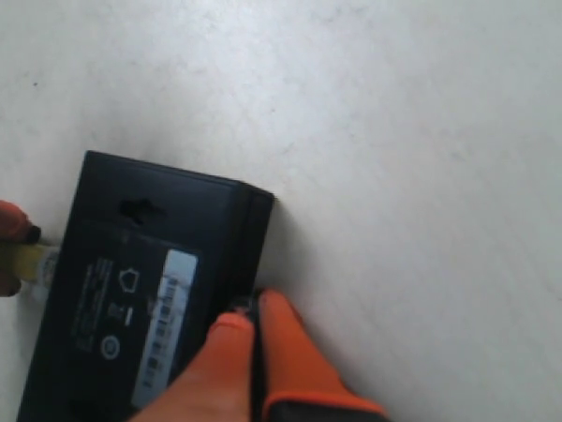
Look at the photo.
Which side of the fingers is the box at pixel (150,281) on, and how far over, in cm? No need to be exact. Left by 3 cm
